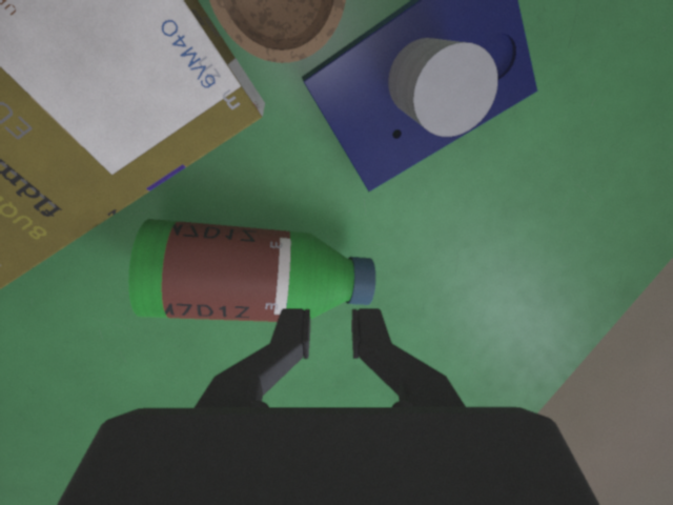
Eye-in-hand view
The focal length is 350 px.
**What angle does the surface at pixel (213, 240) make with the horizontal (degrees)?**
74 degrees

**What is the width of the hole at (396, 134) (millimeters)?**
5 millimetres

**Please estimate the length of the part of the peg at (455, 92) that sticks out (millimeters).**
40 millimetres

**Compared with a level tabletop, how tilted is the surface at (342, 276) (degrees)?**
51 degrees

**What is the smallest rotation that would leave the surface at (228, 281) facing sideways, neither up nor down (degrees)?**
63 degrees

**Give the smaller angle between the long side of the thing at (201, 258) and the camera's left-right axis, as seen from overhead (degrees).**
10 degrees

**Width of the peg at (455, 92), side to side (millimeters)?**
34 millimetres

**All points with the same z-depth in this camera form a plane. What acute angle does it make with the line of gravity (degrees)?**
56 degrees

